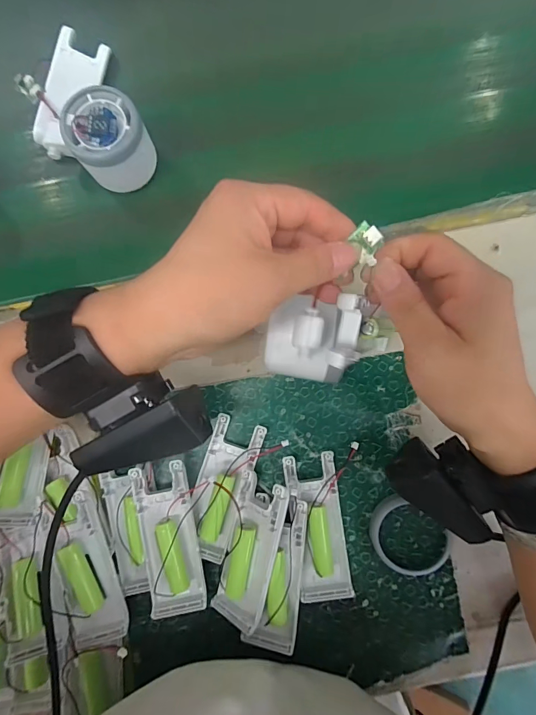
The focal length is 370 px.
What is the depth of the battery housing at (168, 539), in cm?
27.4
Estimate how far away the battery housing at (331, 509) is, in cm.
27.6
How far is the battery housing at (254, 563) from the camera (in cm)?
26.2
